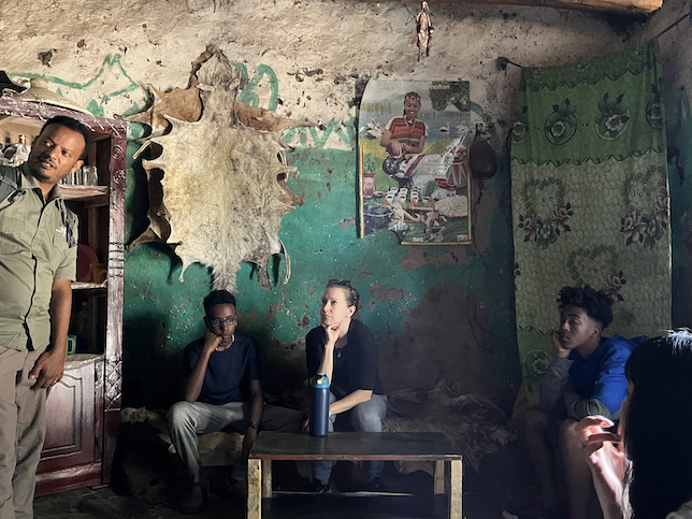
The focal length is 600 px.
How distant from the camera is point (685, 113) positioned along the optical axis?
3.67 m

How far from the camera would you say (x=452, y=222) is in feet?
14.3

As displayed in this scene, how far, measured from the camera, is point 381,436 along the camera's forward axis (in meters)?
3.00

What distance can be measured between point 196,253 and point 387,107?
1.71 metres

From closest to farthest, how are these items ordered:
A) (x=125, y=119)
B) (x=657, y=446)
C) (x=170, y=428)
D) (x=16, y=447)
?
(x=657, y=446)
(x=16, y=447)
(x=170, y=428)
(x=125, y=119)

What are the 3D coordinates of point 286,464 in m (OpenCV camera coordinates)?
(-0.35, 1.22, 3.57)

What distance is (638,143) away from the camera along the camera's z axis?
3.73 metres

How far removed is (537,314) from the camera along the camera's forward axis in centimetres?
418

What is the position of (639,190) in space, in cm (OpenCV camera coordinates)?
(185, -43, 371)

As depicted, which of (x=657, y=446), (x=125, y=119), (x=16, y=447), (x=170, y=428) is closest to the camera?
(x=657, y=446)

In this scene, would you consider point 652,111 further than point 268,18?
No

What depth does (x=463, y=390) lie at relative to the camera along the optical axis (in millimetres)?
4301

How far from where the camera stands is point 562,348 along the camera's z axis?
3.15m

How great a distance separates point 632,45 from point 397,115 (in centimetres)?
181

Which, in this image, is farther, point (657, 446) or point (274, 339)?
point (274, 339)

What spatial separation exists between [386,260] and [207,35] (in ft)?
6.69

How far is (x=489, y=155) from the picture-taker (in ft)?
14.3

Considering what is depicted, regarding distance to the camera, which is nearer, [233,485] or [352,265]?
[233,485]

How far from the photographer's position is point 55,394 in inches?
138

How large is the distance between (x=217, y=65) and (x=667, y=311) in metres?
3.39

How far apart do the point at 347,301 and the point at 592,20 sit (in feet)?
9.45

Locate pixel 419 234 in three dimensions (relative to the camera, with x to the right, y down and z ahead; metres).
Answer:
(0.54, -0.18, 4.35)

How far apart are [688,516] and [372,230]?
3428 mm
